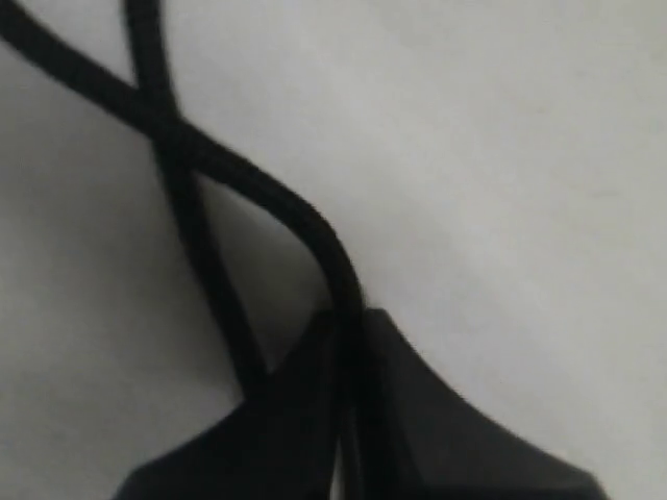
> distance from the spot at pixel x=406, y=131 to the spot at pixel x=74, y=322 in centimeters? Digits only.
8.6
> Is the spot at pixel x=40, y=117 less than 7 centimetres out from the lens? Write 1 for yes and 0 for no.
0
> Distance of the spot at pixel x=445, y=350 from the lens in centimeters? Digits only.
13.9
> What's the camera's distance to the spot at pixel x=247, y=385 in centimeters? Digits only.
12.4
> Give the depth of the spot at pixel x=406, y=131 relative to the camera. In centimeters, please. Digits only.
12.4
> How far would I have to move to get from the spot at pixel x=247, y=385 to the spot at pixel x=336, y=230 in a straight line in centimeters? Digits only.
4.3
